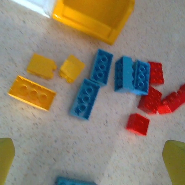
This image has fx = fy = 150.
(1) You're trying to reach the long yellow lego located at [31, 92]. Move left or right?
A) left
B) right
Solution: A
